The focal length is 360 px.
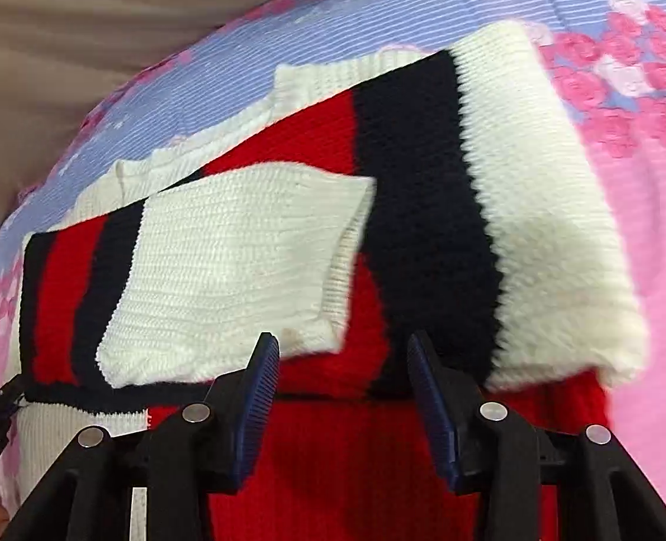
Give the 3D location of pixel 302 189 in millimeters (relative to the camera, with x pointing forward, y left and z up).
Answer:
(184, 15, 41)

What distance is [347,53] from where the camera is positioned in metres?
0.238

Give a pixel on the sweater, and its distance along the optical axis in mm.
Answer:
[422, 209], 150 mm

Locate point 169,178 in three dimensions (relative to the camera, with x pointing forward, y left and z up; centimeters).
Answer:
(28.2, 13.8, 7.6)

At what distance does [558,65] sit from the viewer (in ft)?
0.519

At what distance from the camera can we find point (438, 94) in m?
0.167

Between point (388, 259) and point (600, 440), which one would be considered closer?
point (600, 440)

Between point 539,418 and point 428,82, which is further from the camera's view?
point 428,82

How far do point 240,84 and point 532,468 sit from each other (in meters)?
0.328

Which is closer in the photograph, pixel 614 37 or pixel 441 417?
pixel 441 417

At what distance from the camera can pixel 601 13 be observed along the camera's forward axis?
0.153 metres

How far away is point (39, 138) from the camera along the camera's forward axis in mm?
485

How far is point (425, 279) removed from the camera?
13.8 cm

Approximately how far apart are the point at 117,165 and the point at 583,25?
442 mm

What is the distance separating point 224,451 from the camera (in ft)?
0.236

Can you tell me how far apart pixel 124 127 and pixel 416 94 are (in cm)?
37.2

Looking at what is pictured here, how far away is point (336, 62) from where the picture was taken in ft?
0.780

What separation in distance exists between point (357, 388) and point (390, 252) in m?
0.056
